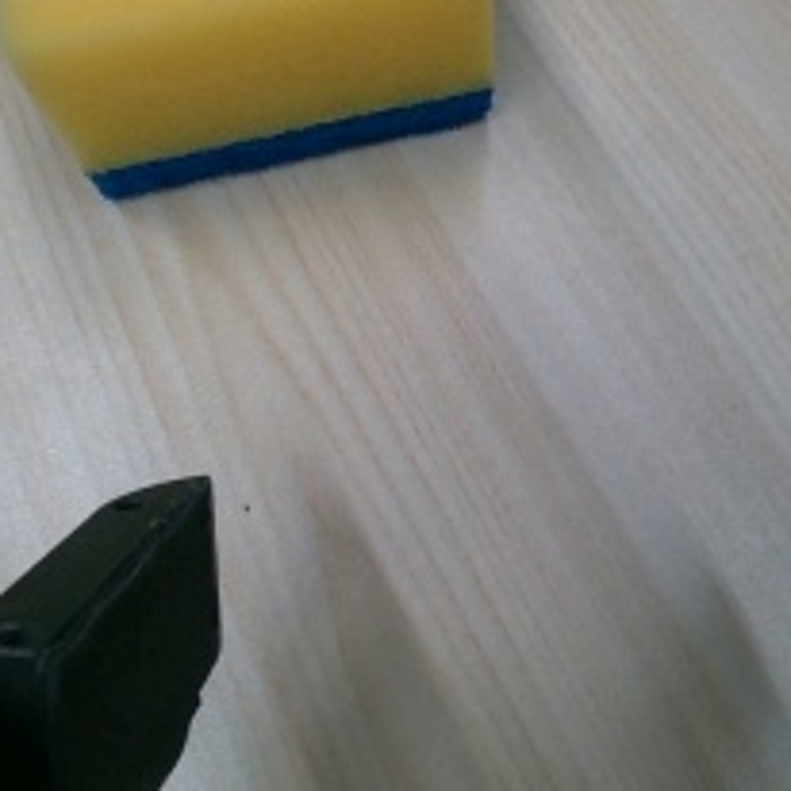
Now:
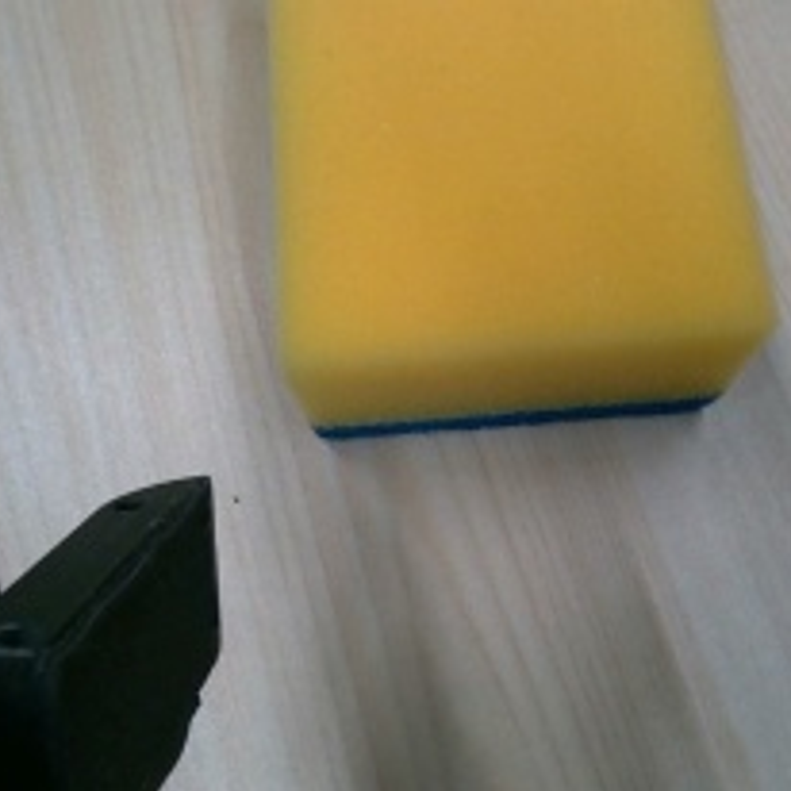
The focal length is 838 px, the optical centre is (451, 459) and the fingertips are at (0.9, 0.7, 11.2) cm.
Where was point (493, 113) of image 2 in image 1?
out of view
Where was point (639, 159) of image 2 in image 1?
out of view
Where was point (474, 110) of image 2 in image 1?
out of view
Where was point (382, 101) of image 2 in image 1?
out of view
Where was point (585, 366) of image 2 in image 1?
[325, 38]
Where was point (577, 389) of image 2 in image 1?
[336, 83]
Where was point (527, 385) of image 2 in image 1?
[279, 76]
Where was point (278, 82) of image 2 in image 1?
out of view
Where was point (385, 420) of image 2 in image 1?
[157, 155]
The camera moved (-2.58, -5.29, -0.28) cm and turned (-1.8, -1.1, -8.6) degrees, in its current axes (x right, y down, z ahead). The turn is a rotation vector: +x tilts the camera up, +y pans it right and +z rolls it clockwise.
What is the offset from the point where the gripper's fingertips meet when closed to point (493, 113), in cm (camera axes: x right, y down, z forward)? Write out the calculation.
Same point in image 1: out of view, so can't triangulate
Depth by eye ≈ 12.2 cm
Right of the camera = (x − centre x) × depth / focal length = (493 − 451) × 12.2 / 838 = 0.6 cm
Down from the camera = (y − centre y) × depth / focal length = (113 − 459) × 12.2 / 838 = -5.0 cm
Offset = (right, down, depth) − fingertips = (0.6, -5.0, 12.2) − (0.9, 0.7, 11.2) = (-0.3, -5.7, 1.0) cm
Would closing now pinch that exact spot? no
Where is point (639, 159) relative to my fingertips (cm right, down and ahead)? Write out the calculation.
Same point in image 1: out of view, so can't triangulate
Depth by eye ≈ 12.1 cm
Right of the camera = (x − centre x) × depth / focal length = (639 − 451) × 12.1 / 838 = 2.7 cm
Down from the camera = (y − centre y) × depth / focal length = (159 − 459) × 12.1 / 838 = -4.3 cm
Offset = (right, down, depth) − fingertips = (2.7, -4.3, 12.1) − (0.9, 0.7, 11.2) = (1.8, -5.0, 0.9) cm
Would closing now pinch that exact spot? no
